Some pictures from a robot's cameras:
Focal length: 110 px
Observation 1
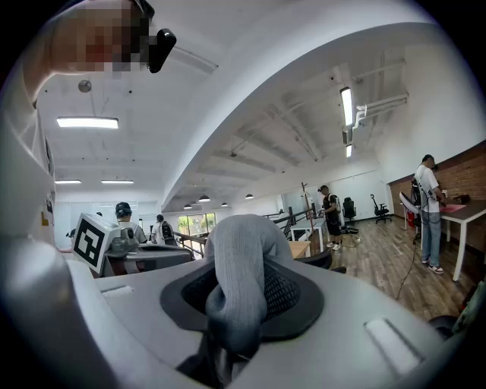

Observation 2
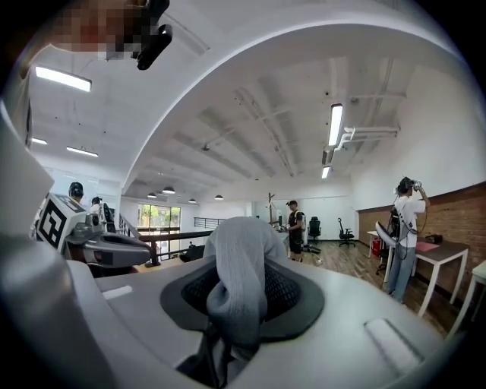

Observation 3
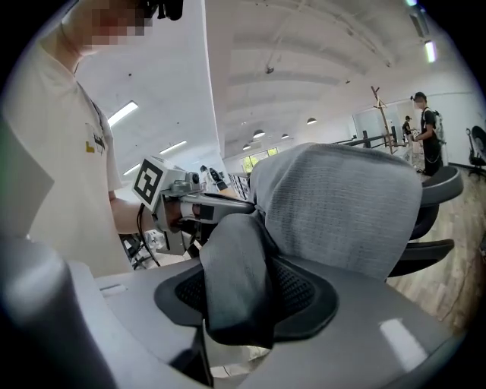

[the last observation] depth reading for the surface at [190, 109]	3.33 meters
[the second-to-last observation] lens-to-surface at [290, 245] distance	2.75 meters
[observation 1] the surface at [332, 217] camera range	2.49 meters
